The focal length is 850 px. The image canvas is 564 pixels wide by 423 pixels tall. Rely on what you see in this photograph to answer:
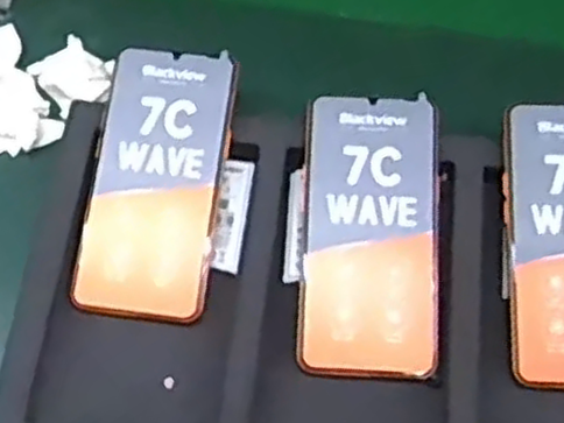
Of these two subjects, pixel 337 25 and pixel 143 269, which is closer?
pixel 143 269

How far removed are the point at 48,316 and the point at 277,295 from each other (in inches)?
5.06

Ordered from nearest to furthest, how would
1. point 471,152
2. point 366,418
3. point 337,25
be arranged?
point 366,418 < point 471,152 < point 337,25

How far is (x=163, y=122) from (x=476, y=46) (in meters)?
0.23

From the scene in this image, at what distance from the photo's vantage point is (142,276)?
0.48 meters

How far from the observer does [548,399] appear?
0.46m

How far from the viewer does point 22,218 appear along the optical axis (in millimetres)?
503

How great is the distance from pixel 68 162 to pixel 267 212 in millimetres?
124

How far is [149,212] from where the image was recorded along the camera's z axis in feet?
1.59

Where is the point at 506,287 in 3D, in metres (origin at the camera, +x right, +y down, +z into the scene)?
(0.125, 0.042, 0.481)

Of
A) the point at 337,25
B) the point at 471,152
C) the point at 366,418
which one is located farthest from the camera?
the point at 337,25

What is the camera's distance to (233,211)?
511mm

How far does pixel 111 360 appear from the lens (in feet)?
1.52

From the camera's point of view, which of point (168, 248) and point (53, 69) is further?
point (53, 69)

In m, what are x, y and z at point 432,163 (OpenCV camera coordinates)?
(0.086, -0.027, 0.493)

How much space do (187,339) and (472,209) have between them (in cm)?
17.9

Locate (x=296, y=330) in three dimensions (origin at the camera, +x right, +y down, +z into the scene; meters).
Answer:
(0.008, 0.066, 0.474)

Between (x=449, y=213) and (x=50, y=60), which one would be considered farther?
(x=50, y=60)

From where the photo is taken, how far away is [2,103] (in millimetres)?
538

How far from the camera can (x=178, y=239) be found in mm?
483

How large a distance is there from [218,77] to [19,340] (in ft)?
0.62

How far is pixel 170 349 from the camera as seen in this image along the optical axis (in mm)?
471

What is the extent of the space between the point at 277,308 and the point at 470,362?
0.11m
